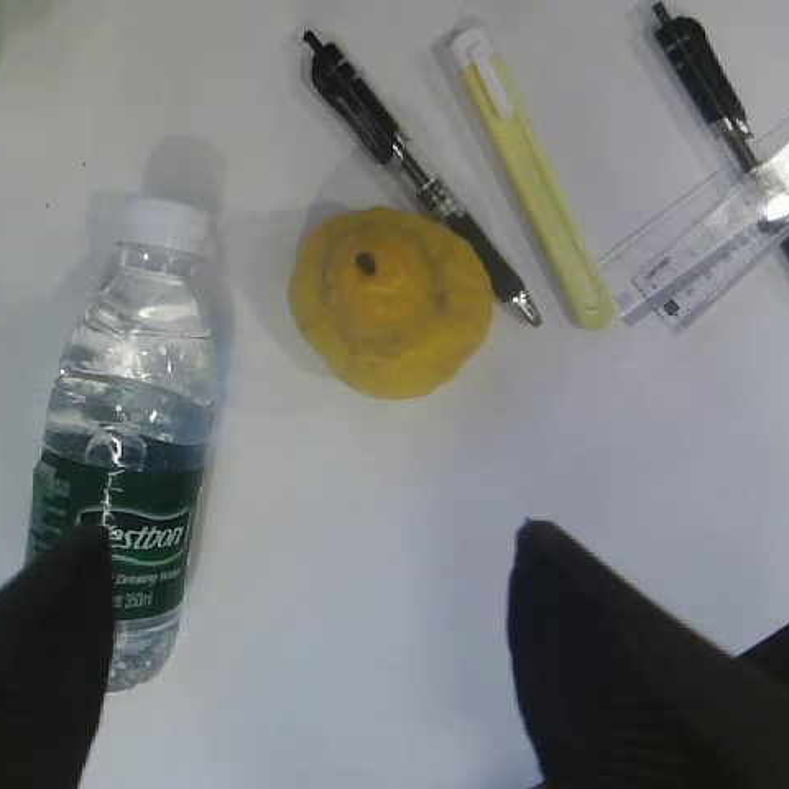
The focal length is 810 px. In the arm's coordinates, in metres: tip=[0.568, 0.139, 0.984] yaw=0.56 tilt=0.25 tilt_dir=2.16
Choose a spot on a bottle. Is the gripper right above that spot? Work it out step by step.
Bottle: at (127, 461)
Going straight down, the gripper lands at: (309, 385)
Error right in the picture ≈ -0.062 m
Error up in the picture ≈ -0.019 m
Picture right, in the arm's axes = (cos(yaw), sin(yaw)) = (cos(0.56), sin(0.56)) = (0.847, 0.531)
Picture up, in the arm's axes = (-sin(yaw), cos(yaw)) = (-0.531, 0.847)
Move = error right · picture right + error up · picture up = -0.062 · (0.847, 0.531) + (-0.019) · (-0.531, 0.847) = (-0.042, -0.049) m
New position = tip + move = (0.568, 0.139) + (-0.042, -0.049) = (0.526, 0.090) m
Length of the move = √((-0.042)² + (-0.049)²) = 0.065 m
Lined up (within 0.02 m)? 0.065 ≥ 0.02, so no
